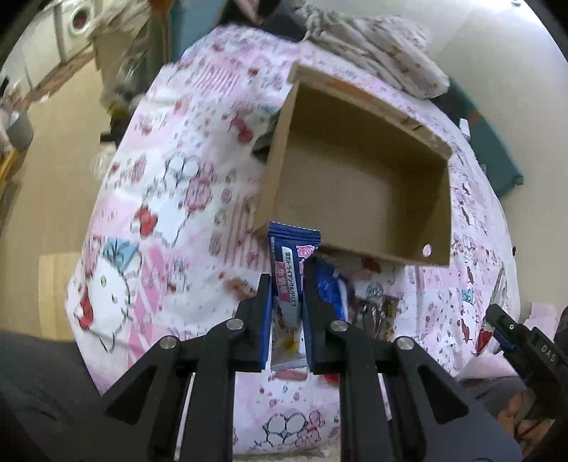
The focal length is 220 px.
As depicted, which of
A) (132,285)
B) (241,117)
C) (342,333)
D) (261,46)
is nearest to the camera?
(342,333)

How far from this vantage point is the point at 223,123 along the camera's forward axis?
1.084 ft

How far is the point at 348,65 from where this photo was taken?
0.681 metres

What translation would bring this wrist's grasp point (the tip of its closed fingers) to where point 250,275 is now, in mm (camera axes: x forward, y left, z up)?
(125, 42, -23)

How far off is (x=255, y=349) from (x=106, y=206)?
298 millimetres

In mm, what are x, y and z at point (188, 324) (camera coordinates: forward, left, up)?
(208, 107, -107)

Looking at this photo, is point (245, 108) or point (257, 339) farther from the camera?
point (245, 108)

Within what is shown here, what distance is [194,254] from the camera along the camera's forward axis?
23.9 centimetres

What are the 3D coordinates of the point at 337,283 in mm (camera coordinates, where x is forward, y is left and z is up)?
(259, -64, -69)

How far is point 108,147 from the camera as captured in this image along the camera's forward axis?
2.285 ft

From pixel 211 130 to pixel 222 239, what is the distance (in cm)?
18.7

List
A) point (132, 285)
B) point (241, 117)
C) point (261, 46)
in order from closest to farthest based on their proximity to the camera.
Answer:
point (132, 285) → point (241, 117) → point (261, 46)

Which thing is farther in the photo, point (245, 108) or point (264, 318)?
point (245, 108)

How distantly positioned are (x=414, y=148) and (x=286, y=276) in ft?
1.019

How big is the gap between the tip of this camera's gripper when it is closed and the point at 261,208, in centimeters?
13.2

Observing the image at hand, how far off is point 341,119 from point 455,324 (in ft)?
1.463

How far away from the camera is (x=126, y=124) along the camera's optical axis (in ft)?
1.602

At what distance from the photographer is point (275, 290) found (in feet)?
0.356

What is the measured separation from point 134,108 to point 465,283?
0.959 metres

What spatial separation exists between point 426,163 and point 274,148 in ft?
0.879

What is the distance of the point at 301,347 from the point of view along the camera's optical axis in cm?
10.6

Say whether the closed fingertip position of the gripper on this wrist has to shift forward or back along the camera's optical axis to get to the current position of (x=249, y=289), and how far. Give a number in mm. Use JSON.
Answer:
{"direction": "forward", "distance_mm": 112}

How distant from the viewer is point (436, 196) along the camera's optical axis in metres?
0.306

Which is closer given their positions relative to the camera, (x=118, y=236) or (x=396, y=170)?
(x=118, y=236)

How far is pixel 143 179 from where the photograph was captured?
0.256 m

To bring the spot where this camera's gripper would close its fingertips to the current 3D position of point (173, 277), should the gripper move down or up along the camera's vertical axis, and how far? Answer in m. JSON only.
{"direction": "down", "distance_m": 0.022}

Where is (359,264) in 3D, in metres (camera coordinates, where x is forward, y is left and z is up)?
(0.320, -0.114, -0.056)
